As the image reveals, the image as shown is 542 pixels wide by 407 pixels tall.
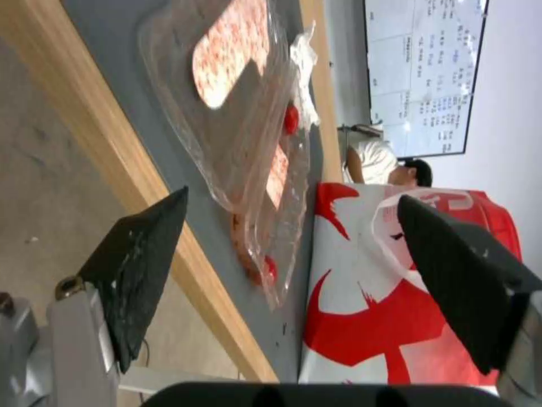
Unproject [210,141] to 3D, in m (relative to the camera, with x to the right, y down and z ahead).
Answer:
(-0.044, -0.035, 0.203)

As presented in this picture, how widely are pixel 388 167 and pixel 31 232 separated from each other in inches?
88.09

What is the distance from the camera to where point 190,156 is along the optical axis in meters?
0.180

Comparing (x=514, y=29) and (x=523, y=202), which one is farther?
(x=523, y=202)

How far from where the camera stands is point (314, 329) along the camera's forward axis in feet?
1.343

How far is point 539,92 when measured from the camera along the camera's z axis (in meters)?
2.359

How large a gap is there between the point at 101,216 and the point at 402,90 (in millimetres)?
2879

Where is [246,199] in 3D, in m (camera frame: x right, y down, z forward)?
(-0.020, -0.003, 0.227)

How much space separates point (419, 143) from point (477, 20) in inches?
40.45

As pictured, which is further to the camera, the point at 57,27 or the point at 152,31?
the point at 152,31

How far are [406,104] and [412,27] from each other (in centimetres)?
60.8

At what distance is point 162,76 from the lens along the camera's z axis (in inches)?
6.31

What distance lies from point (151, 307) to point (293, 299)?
307 mm

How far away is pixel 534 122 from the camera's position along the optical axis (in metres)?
2.492

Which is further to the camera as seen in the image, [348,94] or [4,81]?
[348,94]

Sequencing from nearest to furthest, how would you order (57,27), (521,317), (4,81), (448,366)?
(521,317), (57,27), (448,366), (4,81)

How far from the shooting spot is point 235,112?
0.237 metres

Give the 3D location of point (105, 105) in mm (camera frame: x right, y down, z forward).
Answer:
(-79, -35, 128)

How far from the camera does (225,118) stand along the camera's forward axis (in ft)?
0.726

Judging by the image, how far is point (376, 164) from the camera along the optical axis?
2.180 meters

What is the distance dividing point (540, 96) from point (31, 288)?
352.3 cm

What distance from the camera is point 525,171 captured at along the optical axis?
275.7 centimetres

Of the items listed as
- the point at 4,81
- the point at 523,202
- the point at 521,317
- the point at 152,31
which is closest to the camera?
the point at 521,317
